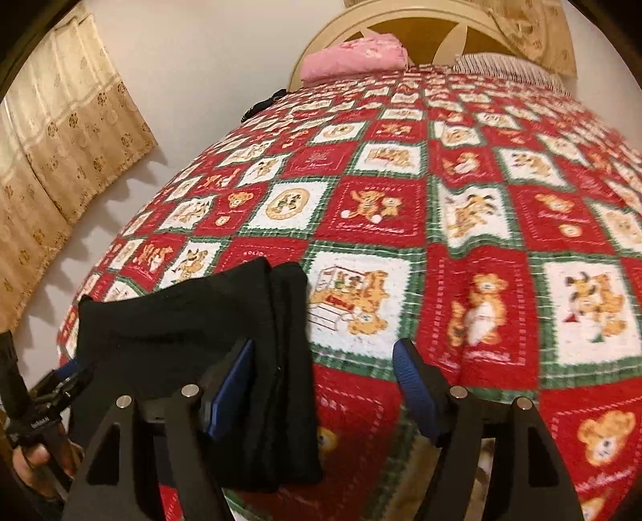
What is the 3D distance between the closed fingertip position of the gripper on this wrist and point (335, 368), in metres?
0.017

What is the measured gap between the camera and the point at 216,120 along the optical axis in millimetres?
1500

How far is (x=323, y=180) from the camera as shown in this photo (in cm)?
26.1

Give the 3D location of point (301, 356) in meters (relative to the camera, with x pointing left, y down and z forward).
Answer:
(0.013, 0.047, 0.136)

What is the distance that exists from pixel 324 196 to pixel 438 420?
0.727ft

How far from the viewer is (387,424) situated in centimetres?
10.3

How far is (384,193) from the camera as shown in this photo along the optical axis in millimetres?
218

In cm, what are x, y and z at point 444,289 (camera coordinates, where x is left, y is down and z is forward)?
(-7.5, 0.9, 14.0)

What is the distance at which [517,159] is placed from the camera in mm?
197

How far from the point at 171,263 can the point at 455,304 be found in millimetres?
298

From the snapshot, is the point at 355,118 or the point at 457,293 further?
the point at 355,118

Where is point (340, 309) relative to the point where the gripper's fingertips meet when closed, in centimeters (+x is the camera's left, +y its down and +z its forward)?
(-1.0, -1.5, 2.6)

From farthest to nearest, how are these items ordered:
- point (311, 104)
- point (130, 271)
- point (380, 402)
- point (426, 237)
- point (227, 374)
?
point (311, 104) > point (130, 271) > point (426, 237) > point (380, 402) > point (227, 374)

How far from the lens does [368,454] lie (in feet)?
0.311

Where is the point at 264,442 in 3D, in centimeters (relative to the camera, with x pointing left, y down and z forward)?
(3.0, 8.3, 10.0)

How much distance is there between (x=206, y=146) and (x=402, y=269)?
73.66 inches

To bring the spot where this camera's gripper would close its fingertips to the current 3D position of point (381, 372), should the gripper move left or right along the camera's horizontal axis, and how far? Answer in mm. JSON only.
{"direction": "right", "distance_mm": 30}

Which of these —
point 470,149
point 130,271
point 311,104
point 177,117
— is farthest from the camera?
point 177,117

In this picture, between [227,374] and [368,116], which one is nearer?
[227,374]

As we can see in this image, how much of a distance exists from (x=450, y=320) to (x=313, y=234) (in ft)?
0.429

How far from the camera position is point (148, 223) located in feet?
1.323

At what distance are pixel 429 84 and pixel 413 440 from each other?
872mm

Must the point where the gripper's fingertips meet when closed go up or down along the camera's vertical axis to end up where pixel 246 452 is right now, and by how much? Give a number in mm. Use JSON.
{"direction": "down", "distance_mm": 51}

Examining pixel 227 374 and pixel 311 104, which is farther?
pixel 311 104

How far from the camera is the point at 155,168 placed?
3.839ft

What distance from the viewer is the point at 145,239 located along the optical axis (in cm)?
35.5

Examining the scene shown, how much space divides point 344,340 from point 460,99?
23.28 inches
